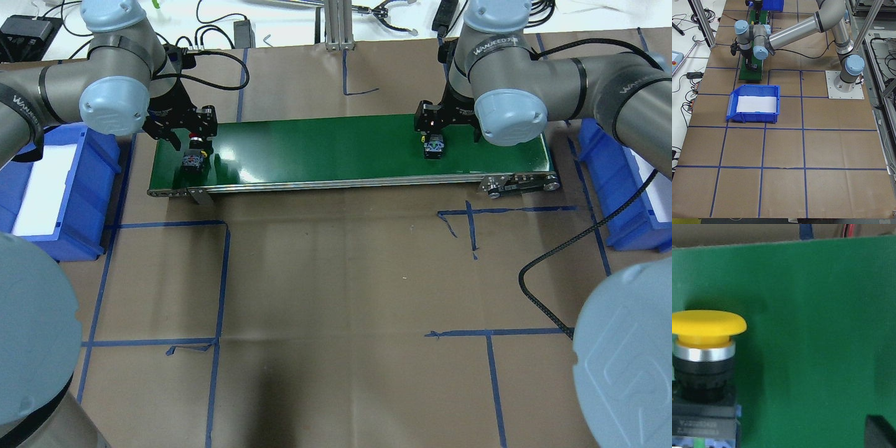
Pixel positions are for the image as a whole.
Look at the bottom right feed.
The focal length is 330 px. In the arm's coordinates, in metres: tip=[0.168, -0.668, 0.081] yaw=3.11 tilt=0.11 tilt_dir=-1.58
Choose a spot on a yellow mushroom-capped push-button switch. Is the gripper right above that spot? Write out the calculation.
Yellow mushroom-capped push-button switch: pixel (702, 348)
Spot straight below the gripper: (762, 413)
Error right in the image ~ -0.027 m
Error up in the image ~ 0.039 m
Image right, in the arm's axes = (cos(yaw), sin(yaw)) = (cos(3.11), sin(3.11)) = (-1.000, 0.032)
Image up, in the arm's axes = (-sin(yaw), cos(yaw)) = (-0.032, -1.000)
Move = error right * image right + error up * image up = -0.027 * (-1.000, 0.032) + 0.039 * (-0.032, -1.000) = (0.026, -0.040) m
Target = tip + move = (0.168, -0.668) + (0.026, -0.040) = (0.194, -0.708) m
Length of the move = sqrt(0.026**2 + (-0.040)**2) = 0.048 m
Lined up (within 0.02 m)? 0.048 >= 0.02, so no
